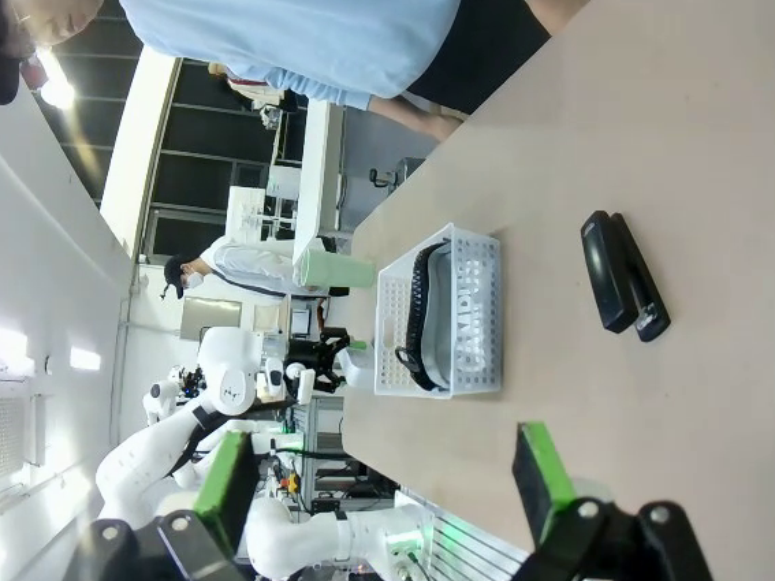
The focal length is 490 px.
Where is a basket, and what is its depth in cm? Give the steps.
Position in the image: (474, 336)
Edges: (438, 233), (438, 398)
Span in pixels = 398 - 233 = 165 px
Actual span ≈ 21.2 cm
Depth = focal length × actual span / span in pixels = 490 × 21.2 / 165 = 63.0 cm
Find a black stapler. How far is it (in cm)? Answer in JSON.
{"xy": [626, 295], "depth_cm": 34.5}
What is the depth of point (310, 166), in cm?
215.5
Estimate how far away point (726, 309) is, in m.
0.286
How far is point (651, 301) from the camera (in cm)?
35.0
